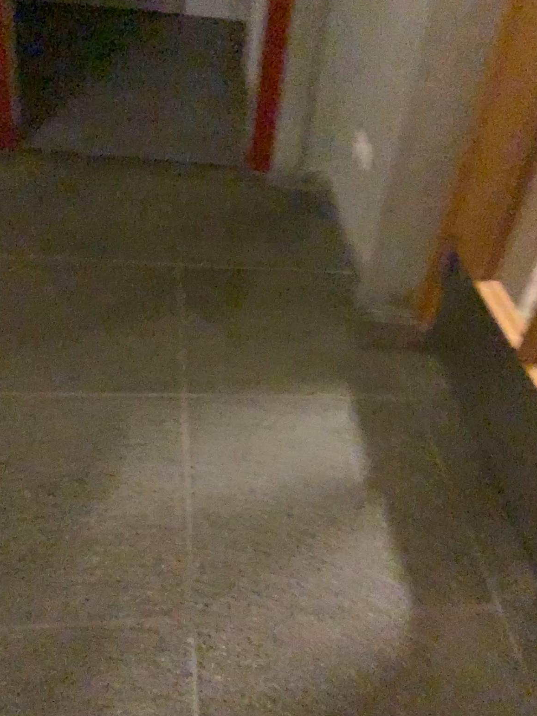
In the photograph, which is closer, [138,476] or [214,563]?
[214,563]

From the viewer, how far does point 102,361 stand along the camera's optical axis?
6.99 ft

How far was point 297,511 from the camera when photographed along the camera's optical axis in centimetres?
179

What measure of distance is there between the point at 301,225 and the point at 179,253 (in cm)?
55

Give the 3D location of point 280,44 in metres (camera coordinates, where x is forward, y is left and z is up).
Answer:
(2.93, -0.05, 1.23)

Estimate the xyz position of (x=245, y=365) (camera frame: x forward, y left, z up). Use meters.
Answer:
(2.20, 0.07, -0.02)

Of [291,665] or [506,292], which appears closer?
[291,665]

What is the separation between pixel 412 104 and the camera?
212 centimetres

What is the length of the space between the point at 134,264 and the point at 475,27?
50.8 inches

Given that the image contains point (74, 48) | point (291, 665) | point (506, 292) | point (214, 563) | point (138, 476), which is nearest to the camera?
point (291, 665)

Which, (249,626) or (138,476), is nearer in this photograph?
(249,626)

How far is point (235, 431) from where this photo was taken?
1978mm

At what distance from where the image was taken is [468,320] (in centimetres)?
215

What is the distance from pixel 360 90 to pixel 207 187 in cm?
74

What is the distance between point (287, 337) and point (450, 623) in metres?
1.03

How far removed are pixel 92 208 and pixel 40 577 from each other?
1.63 meters

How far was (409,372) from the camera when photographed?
228 cm

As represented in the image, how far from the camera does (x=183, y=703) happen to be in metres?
1.39

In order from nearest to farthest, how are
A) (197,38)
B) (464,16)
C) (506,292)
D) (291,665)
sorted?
(291,665) → (464,16) → (506,292) → (197,38)

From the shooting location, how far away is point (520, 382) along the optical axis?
181 centimetres

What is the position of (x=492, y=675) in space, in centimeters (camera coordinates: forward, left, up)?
(151, -46, -65)

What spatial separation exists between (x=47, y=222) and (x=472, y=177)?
1495mm

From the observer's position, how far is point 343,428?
2040 mm
